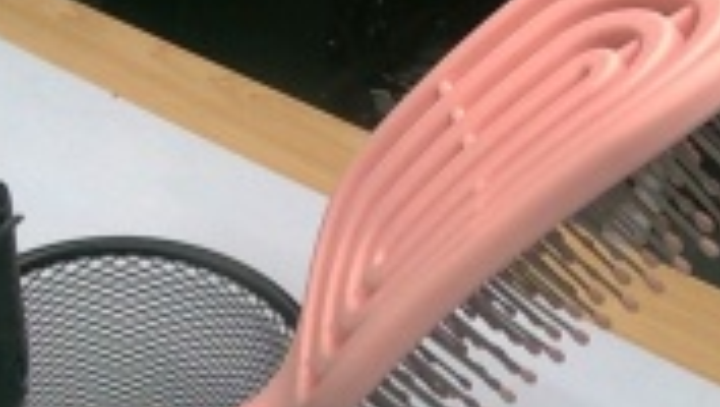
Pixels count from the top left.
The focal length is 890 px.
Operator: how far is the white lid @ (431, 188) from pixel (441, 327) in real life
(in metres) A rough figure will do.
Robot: I can't answer that: there isn't a white lid in the photo.
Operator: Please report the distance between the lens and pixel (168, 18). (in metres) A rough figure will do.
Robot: 1.57 meters.
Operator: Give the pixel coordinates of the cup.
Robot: (91, 392)
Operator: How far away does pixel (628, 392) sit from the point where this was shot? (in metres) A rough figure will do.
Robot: I'd say 0.35 meters.
